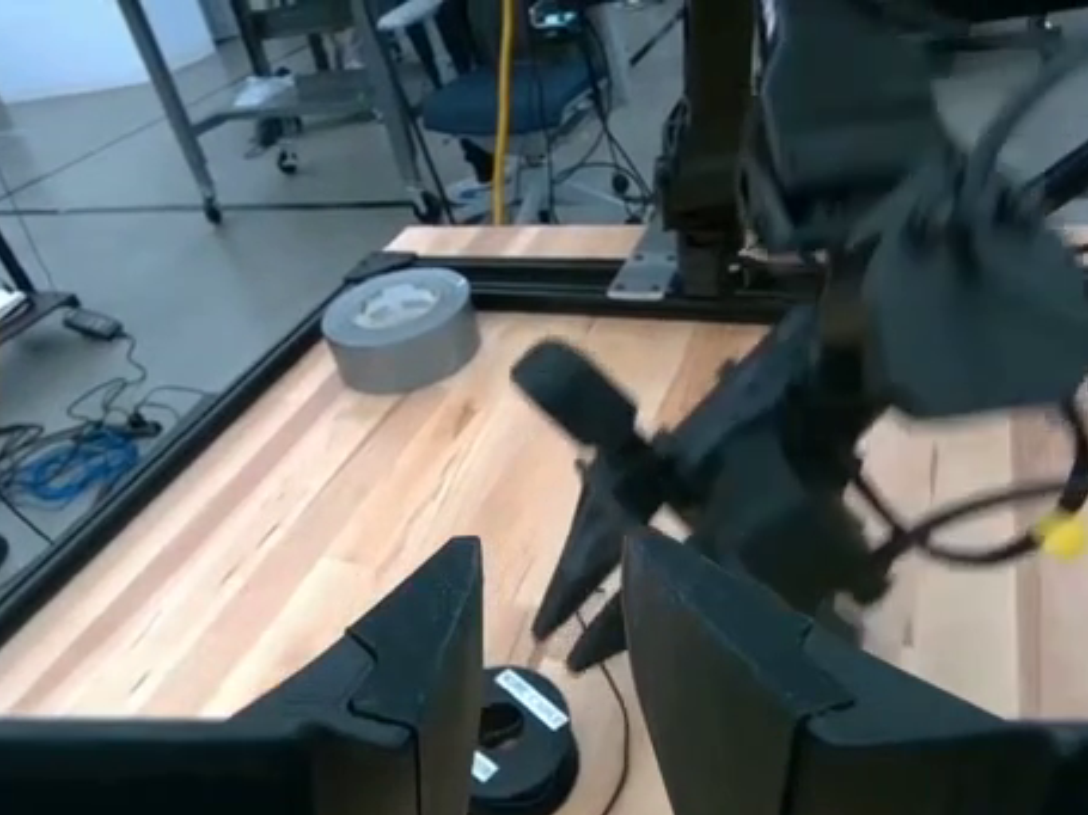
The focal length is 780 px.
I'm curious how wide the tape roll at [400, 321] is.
0.131 m
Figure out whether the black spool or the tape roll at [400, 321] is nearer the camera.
The black spool
